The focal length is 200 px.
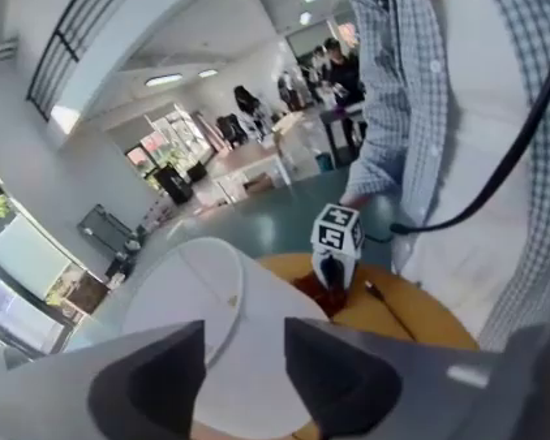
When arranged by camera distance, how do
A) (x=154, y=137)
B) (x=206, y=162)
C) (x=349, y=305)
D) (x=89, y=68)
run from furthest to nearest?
1. (x=206, y=162)
2. (x=154, y=137)
3. (x=89, y=68)
4. (x=349, y=305)

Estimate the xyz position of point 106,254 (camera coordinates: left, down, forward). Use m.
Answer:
(2.856, 0.593, 2.574)

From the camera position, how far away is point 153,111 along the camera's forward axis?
4413mm

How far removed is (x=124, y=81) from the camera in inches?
92.52

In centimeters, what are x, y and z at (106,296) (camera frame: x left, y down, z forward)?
(252.3, 118.1, 219.1)

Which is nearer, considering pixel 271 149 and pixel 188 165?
pixel 271 149

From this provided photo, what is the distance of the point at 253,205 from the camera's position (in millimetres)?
2405

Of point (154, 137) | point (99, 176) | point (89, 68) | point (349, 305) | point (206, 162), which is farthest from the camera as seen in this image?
point (206, 162)

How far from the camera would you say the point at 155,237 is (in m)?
2.894

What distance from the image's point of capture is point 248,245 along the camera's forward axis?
187.5cm

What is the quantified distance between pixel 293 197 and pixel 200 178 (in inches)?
144.03

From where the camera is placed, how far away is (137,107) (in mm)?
3796

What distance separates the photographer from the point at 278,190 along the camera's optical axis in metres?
2.407

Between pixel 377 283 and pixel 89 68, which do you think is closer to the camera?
pixel 377 283

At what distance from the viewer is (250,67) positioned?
513.8 cm

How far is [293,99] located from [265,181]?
4383 millimetres

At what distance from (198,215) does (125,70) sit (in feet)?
7.657

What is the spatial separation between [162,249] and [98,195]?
1775 millimetres

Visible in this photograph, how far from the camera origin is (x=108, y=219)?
2.719m

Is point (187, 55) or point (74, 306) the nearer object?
point (74, 306)

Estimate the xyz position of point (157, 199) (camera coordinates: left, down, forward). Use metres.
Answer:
(2.596, -0.472, 3.852)

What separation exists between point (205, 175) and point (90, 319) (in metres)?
4.236

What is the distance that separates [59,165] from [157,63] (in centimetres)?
239.7
